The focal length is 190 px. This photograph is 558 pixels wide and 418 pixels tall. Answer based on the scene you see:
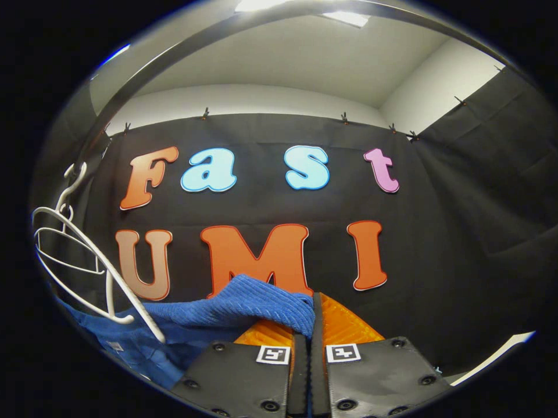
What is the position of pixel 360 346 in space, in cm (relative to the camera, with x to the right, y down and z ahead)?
(3.3, 7.1, 5.6)

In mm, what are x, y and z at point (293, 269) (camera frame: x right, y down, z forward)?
(43, 216, 561)

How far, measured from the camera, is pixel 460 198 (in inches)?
23.04

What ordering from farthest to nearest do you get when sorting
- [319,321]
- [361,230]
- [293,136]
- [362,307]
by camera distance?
[293,136], [361,230], [362,307], [319,321]

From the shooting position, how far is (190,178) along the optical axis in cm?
70.9

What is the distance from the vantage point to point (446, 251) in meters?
0.586

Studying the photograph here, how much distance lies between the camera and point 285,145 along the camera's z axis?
83.6cm

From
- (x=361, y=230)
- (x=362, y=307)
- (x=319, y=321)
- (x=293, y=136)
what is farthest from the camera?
(x=293, y=136)

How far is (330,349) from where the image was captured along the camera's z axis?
59mm

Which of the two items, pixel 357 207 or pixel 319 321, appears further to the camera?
pixel 357 207

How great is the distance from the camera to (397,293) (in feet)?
1.690

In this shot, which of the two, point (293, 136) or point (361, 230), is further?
point (293, 136)

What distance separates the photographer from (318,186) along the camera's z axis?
72.4 centimetres

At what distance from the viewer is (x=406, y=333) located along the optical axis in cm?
42.4

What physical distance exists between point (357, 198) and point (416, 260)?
0.396 m

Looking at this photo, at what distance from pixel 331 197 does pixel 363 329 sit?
0.658 metres

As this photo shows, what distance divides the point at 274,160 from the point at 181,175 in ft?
1.345

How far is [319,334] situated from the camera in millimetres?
77

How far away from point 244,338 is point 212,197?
656 millimetres

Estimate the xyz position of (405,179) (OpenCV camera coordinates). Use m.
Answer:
(0.654, -0.186, 0.801)

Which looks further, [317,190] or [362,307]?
[317,190]

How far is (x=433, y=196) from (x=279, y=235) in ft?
2.821

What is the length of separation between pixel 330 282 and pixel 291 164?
55.0 cm
